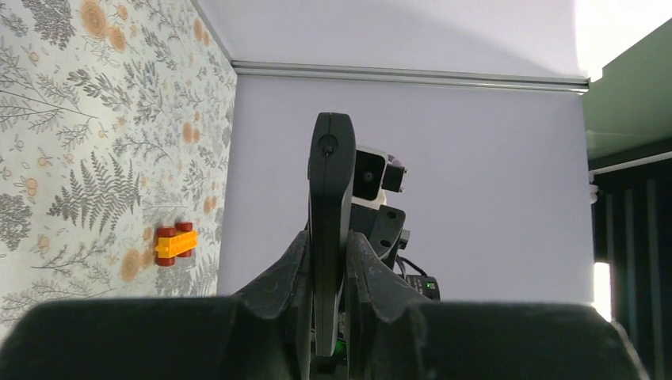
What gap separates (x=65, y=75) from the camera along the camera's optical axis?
348 mm

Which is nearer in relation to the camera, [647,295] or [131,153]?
[131,153]

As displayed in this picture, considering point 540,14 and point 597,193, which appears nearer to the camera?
point 540,14

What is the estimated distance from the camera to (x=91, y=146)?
1.278 feet

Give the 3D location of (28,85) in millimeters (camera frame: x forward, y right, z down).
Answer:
(308, -282, -99)

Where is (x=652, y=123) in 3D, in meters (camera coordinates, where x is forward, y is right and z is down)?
(1.671, 1.561, -0.346)

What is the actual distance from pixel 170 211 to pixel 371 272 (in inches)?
22.69

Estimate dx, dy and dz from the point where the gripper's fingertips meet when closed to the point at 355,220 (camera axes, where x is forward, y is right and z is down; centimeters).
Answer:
(11.6, 1.6, 0.2)

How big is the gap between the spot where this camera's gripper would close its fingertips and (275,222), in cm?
75.1

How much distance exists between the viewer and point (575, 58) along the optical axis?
80.6cm

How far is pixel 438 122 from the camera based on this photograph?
90.8cm

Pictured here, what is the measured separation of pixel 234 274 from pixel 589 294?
0.894m

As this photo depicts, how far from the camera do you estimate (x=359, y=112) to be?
0.916 m

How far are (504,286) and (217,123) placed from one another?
0.801 m

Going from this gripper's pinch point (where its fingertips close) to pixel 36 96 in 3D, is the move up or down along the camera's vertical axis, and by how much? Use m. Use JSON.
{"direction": "up", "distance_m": 0.110}

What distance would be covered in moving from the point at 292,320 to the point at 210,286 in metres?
0.813

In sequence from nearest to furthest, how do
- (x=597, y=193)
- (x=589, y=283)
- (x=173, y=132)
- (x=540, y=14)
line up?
1. (x=173, y=132)
2. (x=540, y=14)
3. (x=589, y=283)
4. (x=597, y=193)

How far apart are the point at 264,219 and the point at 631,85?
1.550 meters

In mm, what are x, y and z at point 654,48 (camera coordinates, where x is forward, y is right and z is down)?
(1151, 1077, -494)

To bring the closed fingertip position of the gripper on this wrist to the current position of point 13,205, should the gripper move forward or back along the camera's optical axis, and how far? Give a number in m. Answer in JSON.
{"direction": "forward", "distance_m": 0.152}

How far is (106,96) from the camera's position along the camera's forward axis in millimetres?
411

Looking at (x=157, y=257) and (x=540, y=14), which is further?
(x=540, y=14)

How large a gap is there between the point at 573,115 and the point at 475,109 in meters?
0.262

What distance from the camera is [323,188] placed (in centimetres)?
9.9

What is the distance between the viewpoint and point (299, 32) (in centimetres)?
76.0

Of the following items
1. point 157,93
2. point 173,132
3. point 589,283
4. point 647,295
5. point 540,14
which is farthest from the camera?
point 647,295

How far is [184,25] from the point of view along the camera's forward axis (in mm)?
594
